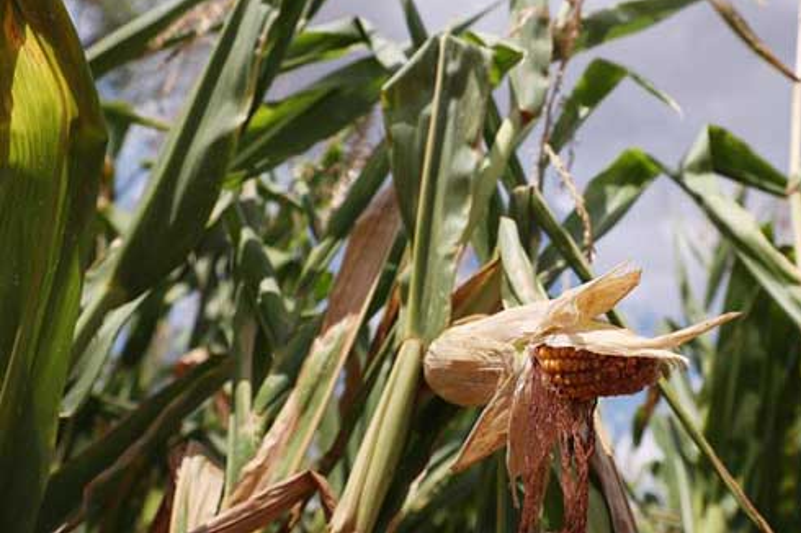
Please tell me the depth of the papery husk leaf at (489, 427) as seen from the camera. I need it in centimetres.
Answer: 125 cm
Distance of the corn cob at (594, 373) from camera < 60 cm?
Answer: no
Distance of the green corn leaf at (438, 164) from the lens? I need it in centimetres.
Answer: 143 cm
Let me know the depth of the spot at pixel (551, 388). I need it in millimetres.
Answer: 1206 mm
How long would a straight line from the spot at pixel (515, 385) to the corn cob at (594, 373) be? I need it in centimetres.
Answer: 7 cm
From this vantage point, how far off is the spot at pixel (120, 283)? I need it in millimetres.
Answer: 1400 mm
